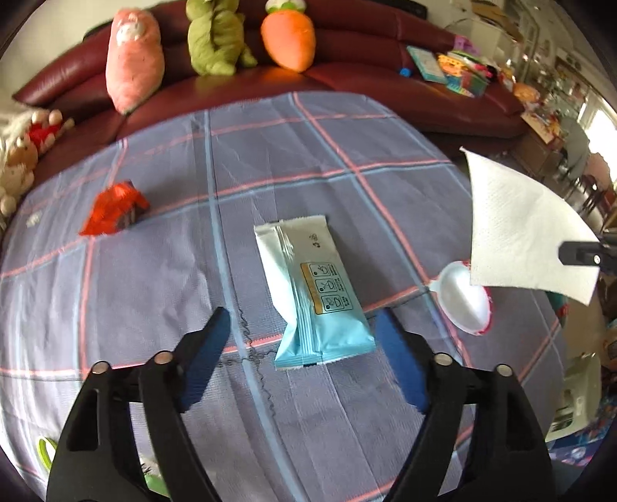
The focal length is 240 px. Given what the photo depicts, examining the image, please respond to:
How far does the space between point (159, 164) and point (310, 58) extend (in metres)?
0.90

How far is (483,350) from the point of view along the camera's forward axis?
0.16 m

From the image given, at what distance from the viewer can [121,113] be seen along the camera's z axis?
22.10 inches

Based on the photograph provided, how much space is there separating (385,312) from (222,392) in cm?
12.3

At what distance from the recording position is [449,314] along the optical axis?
167 mm

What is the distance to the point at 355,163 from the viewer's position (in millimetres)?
285

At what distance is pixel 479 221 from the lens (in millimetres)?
144

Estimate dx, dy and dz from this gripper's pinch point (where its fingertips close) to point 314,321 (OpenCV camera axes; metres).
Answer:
(0.008, 0.010, 0.020)

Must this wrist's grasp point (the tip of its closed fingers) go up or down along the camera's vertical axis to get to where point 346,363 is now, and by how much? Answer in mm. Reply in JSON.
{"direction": "down", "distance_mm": 45}

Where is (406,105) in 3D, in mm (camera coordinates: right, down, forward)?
(384, -548, 703)

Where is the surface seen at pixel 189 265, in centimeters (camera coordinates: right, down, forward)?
(-10.0, 1.1, 19.2)

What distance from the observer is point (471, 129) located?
87.2 cm

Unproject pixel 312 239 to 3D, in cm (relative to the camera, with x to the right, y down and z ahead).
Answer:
(0.8, -1.1, 20.4)

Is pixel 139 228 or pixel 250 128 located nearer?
pixel 139 228

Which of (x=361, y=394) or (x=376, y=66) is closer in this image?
(x=361, y=394)

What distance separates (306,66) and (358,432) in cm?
113.2

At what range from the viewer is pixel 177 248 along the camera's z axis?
7.91 inches

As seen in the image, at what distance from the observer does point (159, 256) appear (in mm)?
195

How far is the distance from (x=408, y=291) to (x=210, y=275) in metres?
0.17

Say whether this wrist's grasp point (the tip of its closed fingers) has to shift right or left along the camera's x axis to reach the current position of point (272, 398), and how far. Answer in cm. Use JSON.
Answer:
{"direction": "left", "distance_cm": 2.1}

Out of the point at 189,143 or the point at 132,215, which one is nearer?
the point at 132,215

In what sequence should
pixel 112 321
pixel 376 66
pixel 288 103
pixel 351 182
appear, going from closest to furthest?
pixel 112 321 → pixel 351 182 → pixel 288 103 → pixel 376 66

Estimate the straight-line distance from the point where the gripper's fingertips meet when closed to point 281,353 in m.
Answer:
0.04

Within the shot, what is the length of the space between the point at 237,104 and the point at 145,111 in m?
0.46

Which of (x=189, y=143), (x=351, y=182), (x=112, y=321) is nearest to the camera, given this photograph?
(x=112, y=321)

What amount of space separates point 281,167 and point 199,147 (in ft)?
0.43

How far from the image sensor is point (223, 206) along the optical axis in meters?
0.23
